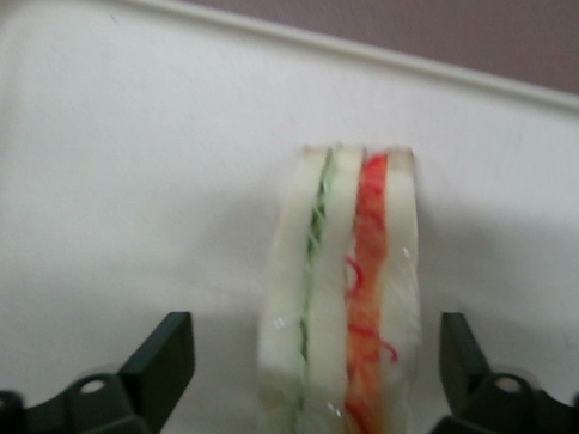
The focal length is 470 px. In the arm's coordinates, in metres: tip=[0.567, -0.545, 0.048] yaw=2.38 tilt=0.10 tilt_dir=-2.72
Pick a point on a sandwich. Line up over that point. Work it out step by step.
Sandwich: pixel (341, 300)
Going straight down, the gripper lands at: (320, 323)
Error right in the picture ≈ 0.007 m
Error up in the picture ≈ 0.013 m
Picture right, in the arm's axes = (cos(yaw), sin(yaw)) = (cos(2.38), sin(2.38)) = (-0.724, 0.690)
Picture up, in the arm's axes = (-sin(yaw), cos(yaw)) = (-0.690, -0.724)
Move = error right × picture right + error up × picture up = 0.007 × (-0.724, 0.690) + 0.013 × (-0.690, -0.724) = (-0.014, -0.005) m
New position = tip + move = (0.567, -0.545) + (-0.014, -0.005) = (0.553, -0.550) m
Length of the move = √((-0.014)² + (-0.005)²) = 0.015 m
Lined up before the move (within 0.02 m)? 0.015 < 0.02, so yes
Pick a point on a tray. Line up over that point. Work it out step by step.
Tray: pixel (125, 145)
Going straight down, the gripper lands at: (320, 323)
Error right in the picture ≈ -0.083 m
Error up in the picture ≈ 0.063 m
Picture right, in the arm's axes = (cos(yaw), sin(yaw)) = (cos(2.38), sin(2.38)) = (-0.724, 0.690)
Picture up, in the arm's axes = (-sin(yaw), cos(yaw)) = (-0.690, -0.724)
Move = error right × picture right + error up × picture up = -0.083 × (-0.724, 0.690) + 0.063 × (-0.690, -0.724) = (0.017, -0.103) m
New position = tip + move = (0.567, -0.545) + (0.017, -0.103) = (0.584, -0.648) m
Length of the move = √(0.017² + (-0.103)²) = 0.104 m
Lined up before the move (within 0.02 m)? 0.104 ≥ 0.02, so no
